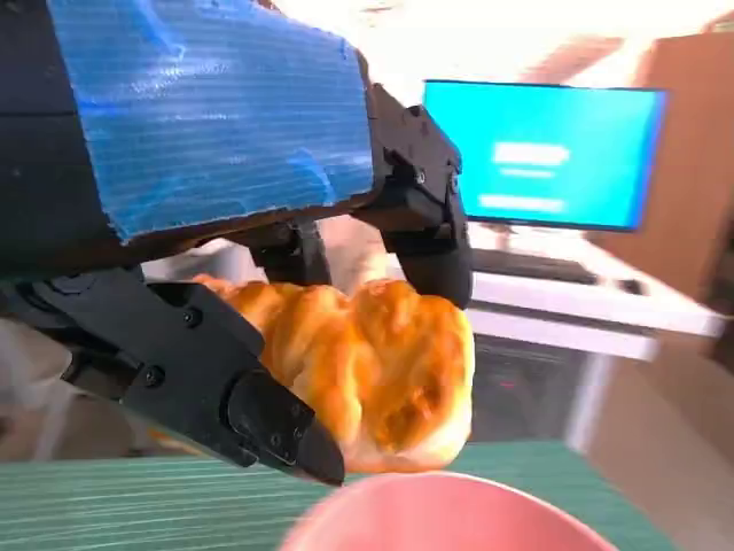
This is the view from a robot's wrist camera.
Estimate the distance that separates the spot at pixel <562, 490> and the spot at pixel <400, 483>. (Unit: inches) Round it. Tell me briefly. Estimated: 9 inches.
Estimate the distance that separates the spot at pixel <475, 490> and the spot at pixel <114, 496>. (Unit: inches) Round it. Tell me briefly. Estimated: 11 inches.
Estimate the distance that separates the spot at pixel <334, 404> and the spot at pixel <182, 488>. (Unit: inches) Round it. Tell me briefly. Estimated: 13 inches.
Tell me the distance from the viewpoint to the spot at pixel <475, 490>. (Unit: inches) Round it. Answer in a sentence. I'd say 12 inches.
What's the distance to the spot at pixel <562, 490> from the camera position? (Unit: inches) Round it. Answer in a sentence. The camera is 17 inches from the spot at pixel <562, 490>.
Depth estimate for the spot at pixel <400, 483>, please. (Unit: inches) Round it. Tell me briefly. 12 inches, roughly.
